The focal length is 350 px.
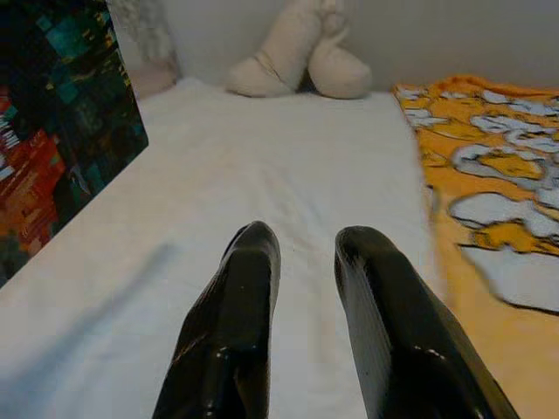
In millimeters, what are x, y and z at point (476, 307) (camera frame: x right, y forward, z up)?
(188, 336, -97)

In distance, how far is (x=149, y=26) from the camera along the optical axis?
1.164 meters

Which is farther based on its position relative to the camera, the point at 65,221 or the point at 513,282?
the point at 513,282

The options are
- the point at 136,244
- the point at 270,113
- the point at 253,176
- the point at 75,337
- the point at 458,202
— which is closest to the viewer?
the point at 75,337

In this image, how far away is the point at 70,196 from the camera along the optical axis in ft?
0.834

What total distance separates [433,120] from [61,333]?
87.9 cm

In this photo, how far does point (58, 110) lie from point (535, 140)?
86.9 centimetres

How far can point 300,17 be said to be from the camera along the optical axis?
1.053 meters

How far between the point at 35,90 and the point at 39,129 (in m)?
0.024

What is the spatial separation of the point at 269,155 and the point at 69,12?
0.479m

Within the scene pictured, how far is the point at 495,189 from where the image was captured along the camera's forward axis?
545 millimetres

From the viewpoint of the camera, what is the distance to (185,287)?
36.7 centimetres

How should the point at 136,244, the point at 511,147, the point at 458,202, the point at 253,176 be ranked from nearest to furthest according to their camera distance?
1. the point at 136,244
2. the point at 458,202
3. the point at 253,176
4. the point at 511,147

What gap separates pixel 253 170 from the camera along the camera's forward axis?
2.056ft

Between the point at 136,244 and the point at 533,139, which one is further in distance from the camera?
the point at 533,139

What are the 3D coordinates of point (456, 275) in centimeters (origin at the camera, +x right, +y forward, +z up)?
(18.8, 37.5, -7.4)

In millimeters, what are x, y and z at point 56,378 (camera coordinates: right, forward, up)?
(-184, 290, -142)

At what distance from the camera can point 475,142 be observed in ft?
2.425

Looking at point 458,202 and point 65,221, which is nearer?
point 65,221

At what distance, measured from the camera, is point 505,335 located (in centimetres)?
30.9

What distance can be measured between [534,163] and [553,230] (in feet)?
0.828

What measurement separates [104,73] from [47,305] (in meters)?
0.235

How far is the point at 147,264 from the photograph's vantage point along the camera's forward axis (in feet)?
1.302
